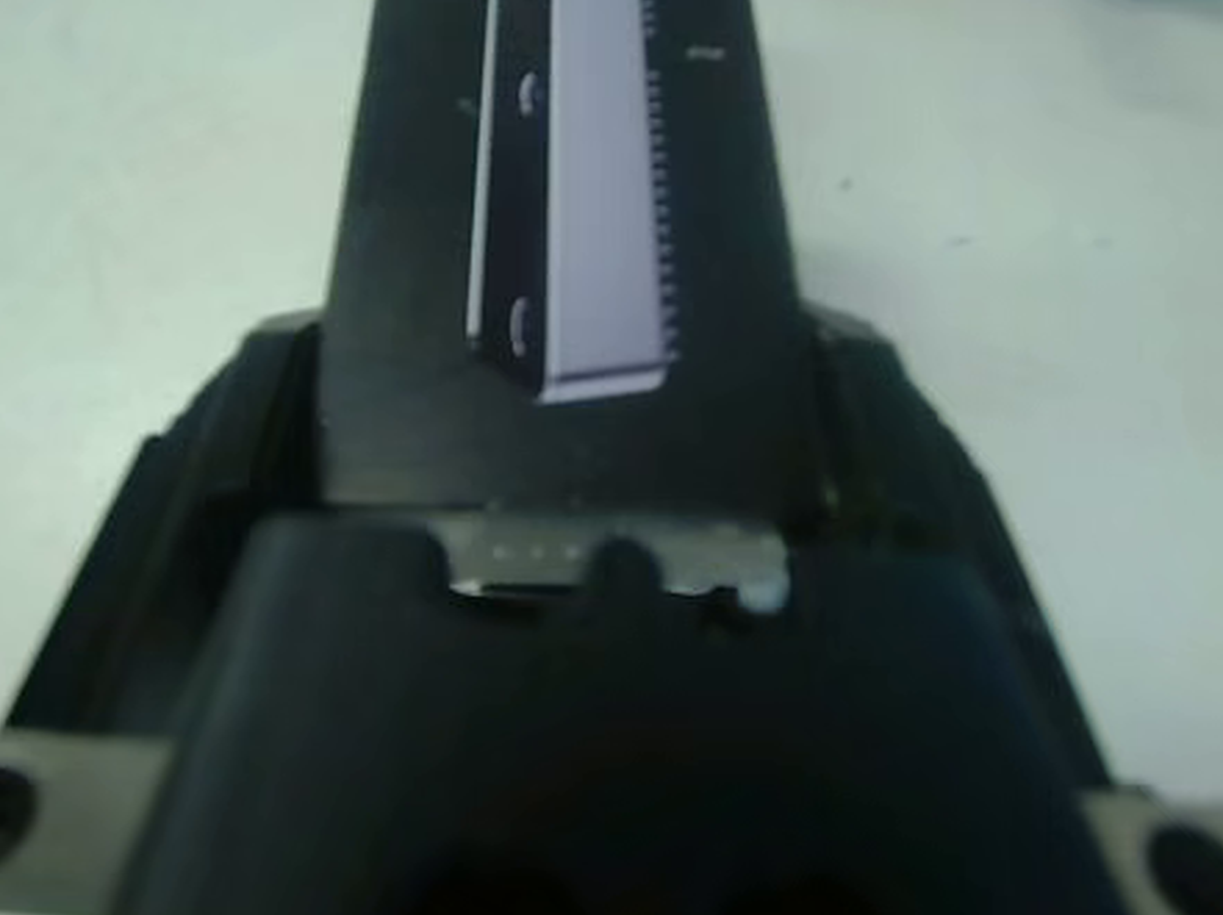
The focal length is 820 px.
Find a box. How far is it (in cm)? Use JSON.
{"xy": [564, 328], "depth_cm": 9.4}
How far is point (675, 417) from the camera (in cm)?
8.9
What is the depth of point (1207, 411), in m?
0.192
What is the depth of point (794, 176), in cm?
22.0
